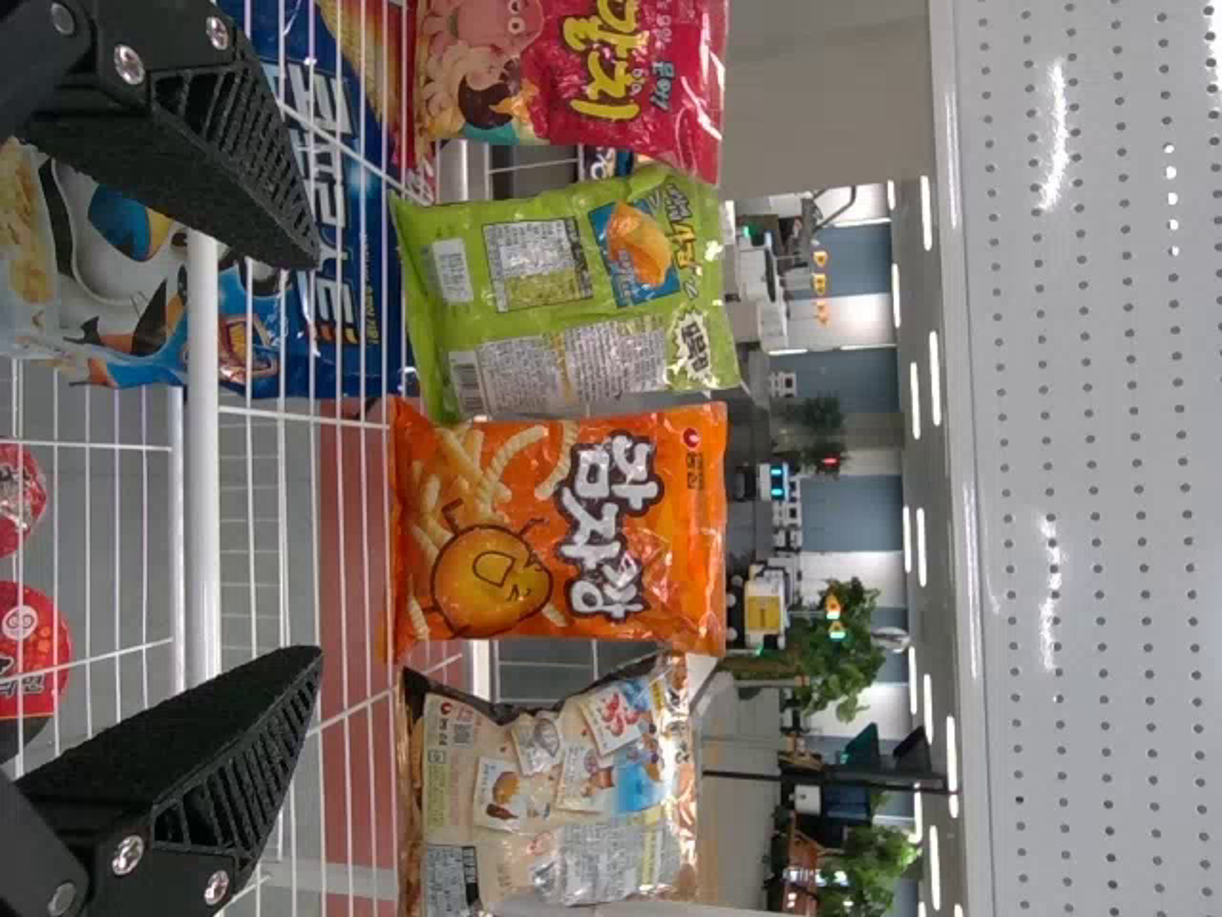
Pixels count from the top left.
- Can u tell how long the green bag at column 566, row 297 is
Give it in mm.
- around 218 mm
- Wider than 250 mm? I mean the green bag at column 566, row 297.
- No.
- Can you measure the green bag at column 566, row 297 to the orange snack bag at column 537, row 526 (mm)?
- Best guess: 154 mm.
